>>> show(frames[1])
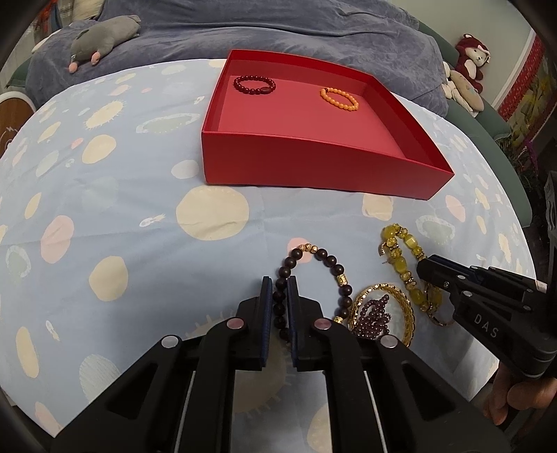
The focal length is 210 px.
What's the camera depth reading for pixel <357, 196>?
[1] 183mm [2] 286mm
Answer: [1]
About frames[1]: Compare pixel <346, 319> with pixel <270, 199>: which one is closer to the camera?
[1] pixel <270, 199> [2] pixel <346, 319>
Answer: [2]
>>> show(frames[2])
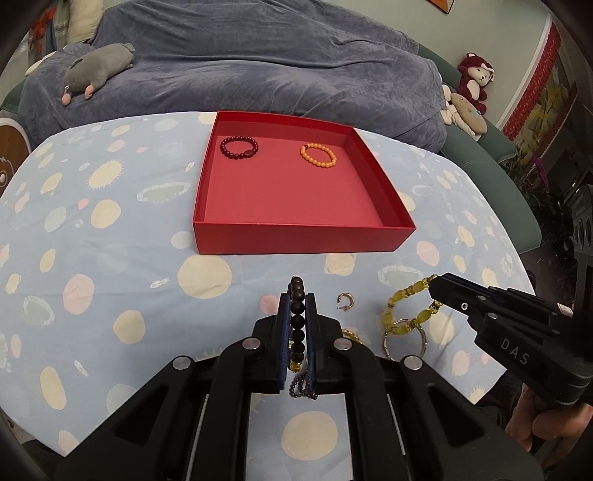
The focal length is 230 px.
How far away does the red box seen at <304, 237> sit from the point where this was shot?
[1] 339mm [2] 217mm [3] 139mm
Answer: [2]
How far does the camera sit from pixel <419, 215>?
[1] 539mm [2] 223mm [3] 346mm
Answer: [3]
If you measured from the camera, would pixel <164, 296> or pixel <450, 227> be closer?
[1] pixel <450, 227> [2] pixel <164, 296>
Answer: [2]
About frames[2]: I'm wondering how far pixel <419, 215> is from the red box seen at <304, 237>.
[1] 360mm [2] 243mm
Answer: [2]
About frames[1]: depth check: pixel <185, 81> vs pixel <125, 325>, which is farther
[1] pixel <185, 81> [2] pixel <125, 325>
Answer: [1]
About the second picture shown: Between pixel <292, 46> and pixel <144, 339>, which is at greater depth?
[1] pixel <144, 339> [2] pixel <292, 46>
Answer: [2]
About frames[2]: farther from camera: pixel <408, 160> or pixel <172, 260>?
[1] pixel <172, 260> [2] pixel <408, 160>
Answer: [2]
